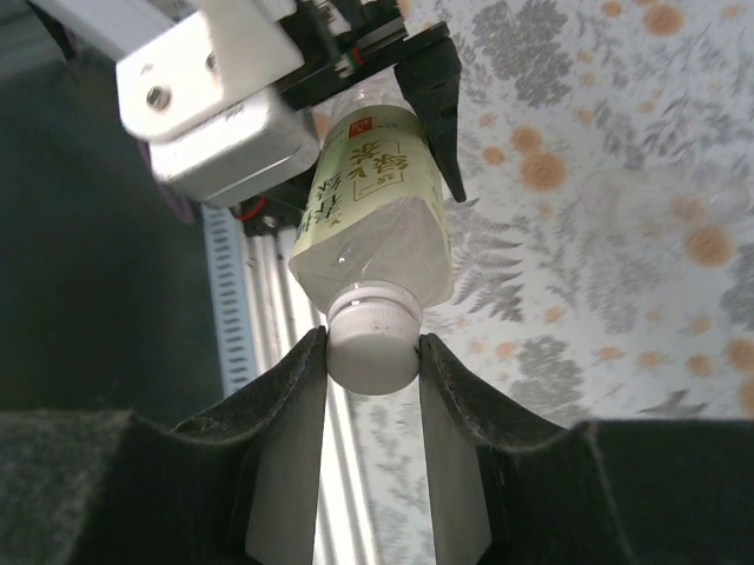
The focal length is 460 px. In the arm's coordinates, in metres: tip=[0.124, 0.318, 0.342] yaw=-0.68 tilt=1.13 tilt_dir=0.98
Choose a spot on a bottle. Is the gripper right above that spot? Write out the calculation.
Bottle: at (370, 261)
Going straight down, the gripper lands at: (373, 340)
Gap right in the image ≈ -0.004 m
Gap up in the image ≈ 0.030 m
Image right, in the arm's axes = (cos(yaw), sin(yaw)) = (cos(-0.68), sin(-0.68)) = (0.778, -0.629)
Image up, in the arm's axes = (-sin(yaw), cos(yaw)) = (0.629, 0.778)
Move = gap right · image right + gap up · image up = -0.004 · (0.778, -0.629) + 0.030 · (0.629, 0.778) = (0.016, 0.026) m
New position = tip + move = (0.124, 0.318) + (0.016, 0.026) = (0.140, 0.344) m
Distance to move = √(0.016² + 0.026²) = 0.031 m
Lined up (within 0.02 m)? 0.031 ≥ 0.02, so no
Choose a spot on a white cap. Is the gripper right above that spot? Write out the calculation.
White cap: at (372, 317)
Going straight down, the gripper lands at: (373, 340)
Gap right in the image ≈ 0.002 m
Gap up in the image ≈ 0.005 m
Image right, in the arm's axes = (cos(yaw), sin(yaw)) = (cos(-0.68), sin(-0.68)) = (0.778, -0.629)
Image up, in the arm's axes = (-sin(yaw), cos(yaw)) = (0.629, 0.778)
Move = gap right · image right + gap up · image up = 0.002 · (0.778, -0.629) + 0.005 · (0.629, 0.778) = (0.005, 0.003) m
New position = tip + move = (0.124, 0.318) + (0.005, 0.003) = (0.129, 0.321) m
Distance to move = √(0.005² + 0.003²) = 0.006 m
Lined up (within 0.02 m)? 0.006 < 0.02, so yes
